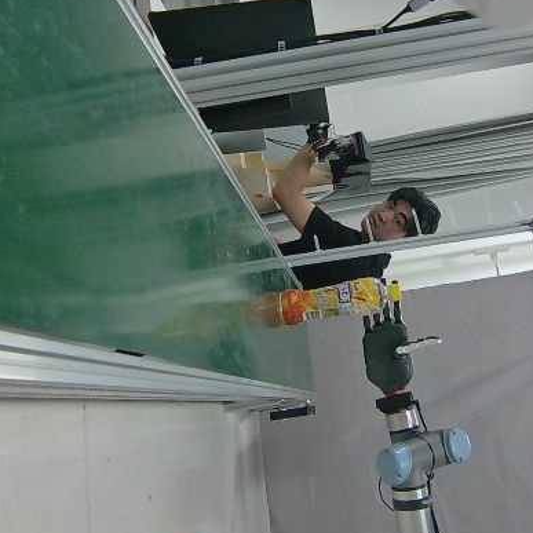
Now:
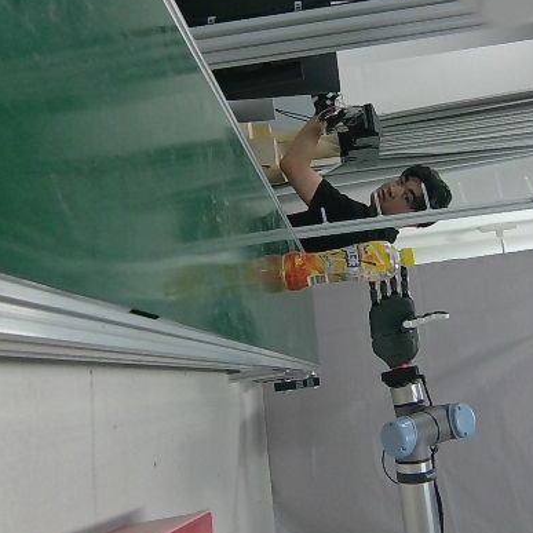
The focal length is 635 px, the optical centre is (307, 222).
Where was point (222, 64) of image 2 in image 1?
[212, 101]
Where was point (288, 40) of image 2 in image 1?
[273, 78]
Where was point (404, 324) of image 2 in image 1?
[397, 350]
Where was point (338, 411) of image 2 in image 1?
[334, 438]
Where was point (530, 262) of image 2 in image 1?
[522, 285]
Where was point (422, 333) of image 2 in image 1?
[415, 359]
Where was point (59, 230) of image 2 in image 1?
[47, 279]
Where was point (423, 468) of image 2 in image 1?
[419, 495]
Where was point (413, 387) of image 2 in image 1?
[408, 413]
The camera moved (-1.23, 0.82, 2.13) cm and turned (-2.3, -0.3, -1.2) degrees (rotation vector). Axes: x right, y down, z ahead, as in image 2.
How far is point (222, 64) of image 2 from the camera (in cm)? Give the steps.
Match in image 1: (212, 101)
Lens distortion: small
With the camera's turn undone = (212, 101) rotated by (2.3, 0.3, 1.2) degrees = (217, 73)
Shift in y = 73 - 64 = 9 px, too small to triangulate
Depth by eye: about 82.6 cm
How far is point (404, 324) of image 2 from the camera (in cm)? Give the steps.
Match in image 1: (397, 350)
Lens distortion: small
With the camera's turn undone = (397, 350) rotated by (2.3, 0.3, 1.2) degrees = (397, 326)
Shift in x = 397 - 404 = -7 px, too small to triangulate
Depth by eye: about 148.8 cm
